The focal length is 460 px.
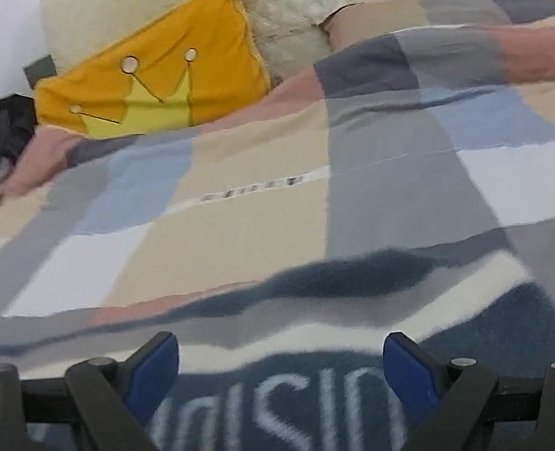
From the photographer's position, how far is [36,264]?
1.950ft

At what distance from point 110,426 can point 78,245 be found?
0.598m

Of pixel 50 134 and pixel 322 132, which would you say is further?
pixel 50 134

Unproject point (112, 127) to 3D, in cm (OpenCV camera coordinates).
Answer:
(-38.6, -22.8, 100.5)

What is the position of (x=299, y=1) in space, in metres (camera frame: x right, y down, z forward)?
(0.053, -0.538, 1.007)

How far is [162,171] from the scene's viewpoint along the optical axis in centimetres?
76.3

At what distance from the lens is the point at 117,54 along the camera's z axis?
3.366 feet

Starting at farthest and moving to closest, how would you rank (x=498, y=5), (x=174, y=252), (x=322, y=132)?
(x=498, y=5)
(x=322, y=132)
(x=174, y=252)

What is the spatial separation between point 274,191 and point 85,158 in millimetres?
518

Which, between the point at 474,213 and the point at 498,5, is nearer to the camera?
the point at 474,213

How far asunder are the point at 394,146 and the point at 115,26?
2.927 feet

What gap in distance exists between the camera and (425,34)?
0.736 metres

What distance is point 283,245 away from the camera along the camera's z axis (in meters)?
0.451

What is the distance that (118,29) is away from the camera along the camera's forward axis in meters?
1.100

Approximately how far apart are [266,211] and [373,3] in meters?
0.680

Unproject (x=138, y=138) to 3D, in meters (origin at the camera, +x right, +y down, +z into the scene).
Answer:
(-0.288, -0.181, 0.907)

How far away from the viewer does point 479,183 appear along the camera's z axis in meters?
0.453

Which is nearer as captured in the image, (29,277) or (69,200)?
(29,277)

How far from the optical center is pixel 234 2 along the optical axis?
3.166ft

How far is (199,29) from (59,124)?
1.428ft

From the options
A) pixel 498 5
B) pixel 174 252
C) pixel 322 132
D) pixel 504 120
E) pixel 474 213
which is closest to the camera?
pixel 474 213

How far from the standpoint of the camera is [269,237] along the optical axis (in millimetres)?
476

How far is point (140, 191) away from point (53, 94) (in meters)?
0.586
